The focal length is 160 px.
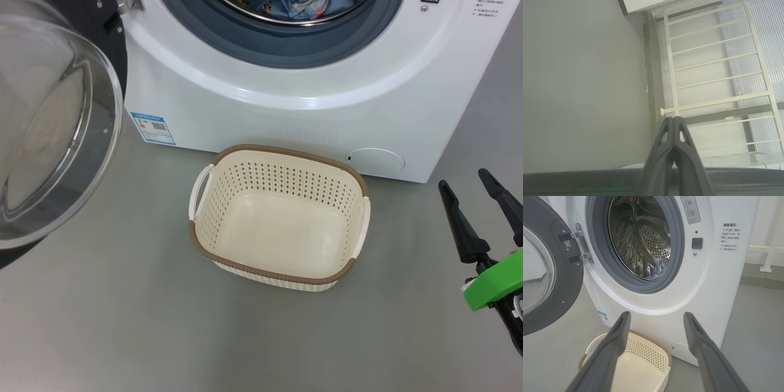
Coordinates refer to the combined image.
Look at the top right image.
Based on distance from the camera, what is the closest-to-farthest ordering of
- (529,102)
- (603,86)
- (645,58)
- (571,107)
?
1. (529,102)
2. (571,107)
3. (603,86)
4. (645,58)

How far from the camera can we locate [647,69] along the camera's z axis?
59.38 inches

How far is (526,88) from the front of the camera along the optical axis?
571 mm

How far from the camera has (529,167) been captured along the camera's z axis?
537 millimetres

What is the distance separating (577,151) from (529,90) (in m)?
0.300

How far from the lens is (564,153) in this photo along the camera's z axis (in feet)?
2.153

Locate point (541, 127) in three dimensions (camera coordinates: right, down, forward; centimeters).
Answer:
(-38.1, 10.1, 59.5)

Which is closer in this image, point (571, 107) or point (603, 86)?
point (571, 107)

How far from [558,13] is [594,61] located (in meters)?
0.269

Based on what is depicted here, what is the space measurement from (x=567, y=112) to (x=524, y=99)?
166 millimetres

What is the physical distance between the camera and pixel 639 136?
119.5cm

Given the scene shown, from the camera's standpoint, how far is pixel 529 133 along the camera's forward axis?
21.86 inches

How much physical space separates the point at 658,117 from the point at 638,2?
957 millimetres

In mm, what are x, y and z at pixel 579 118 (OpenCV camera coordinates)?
(-322, 93, 757)

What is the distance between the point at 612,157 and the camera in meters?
0.908

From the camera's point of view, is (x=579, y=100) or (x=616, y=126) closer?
(x=579, y=100)

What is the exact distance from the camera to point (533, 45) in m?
0.613

